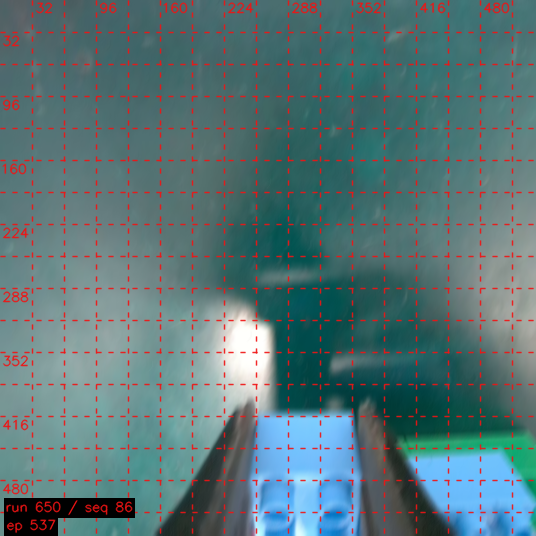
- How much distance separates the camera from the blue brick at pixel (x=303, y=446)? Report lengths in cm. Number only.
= 8.8
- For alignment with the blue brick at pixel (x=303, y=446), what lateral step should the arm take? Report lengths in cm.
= 0.2 left
